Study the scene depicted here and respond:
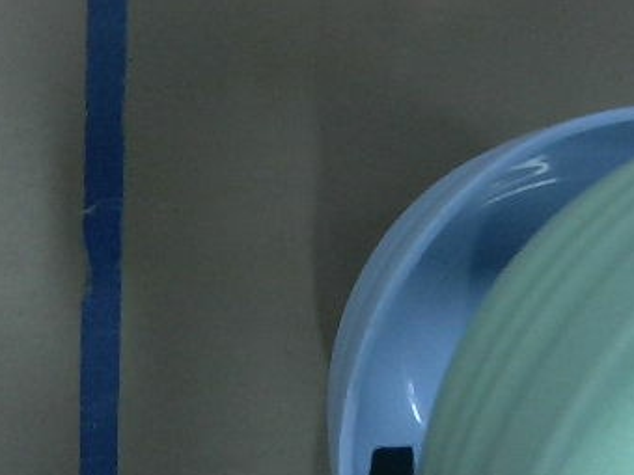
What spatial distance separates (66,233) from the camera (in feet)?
0.75

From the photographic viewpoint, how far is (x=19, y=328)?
9.09 inches

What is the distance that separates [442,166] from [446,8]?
4.6 centimetres

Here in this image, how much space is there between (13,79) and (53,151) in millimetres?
21

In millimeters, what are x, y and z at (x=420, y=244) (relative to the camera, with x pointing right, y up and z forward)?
(22, -2, 180)

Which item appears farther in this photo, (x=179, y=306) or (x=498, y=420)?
(x=179, y=306)

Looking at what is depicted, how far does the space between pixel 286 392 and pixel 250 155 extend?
70mm

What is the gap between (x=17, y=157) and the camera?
8.79 inches

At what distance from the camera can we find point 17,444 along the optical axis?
0.774 feet

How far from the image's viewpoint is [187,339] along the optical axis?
0.24 m

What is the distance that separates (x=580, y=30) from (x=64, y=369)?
18.0 cm

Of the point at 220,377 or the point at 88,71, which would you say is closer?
the point at 88,71

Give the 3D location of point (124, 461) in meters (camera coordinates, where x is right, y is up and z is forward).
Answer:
(-0.053, -0.062, 0.244)

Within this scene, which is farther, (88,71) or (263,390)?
(263,390)

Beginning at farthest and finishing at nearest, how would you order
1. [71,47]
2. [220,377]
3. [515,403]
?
[220,377], [71,47], [515,403]

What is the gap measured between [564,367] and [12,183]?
6.34 inches

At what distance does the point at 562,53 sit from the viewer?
10.26 inches

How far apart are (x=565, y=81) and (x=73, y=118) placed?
0.15 meters

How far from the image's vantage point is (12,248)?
0.23 meters

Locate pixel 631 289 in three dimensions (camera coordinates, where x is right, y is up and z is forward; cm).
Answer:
(4.0, -0.7, 10.8)

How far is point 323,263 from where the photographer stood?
0.820 feet

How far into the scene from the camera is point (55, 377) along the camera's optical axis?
9.27 inches

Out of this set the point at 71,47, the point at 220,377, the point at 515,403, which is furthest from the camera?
the point at 220,377
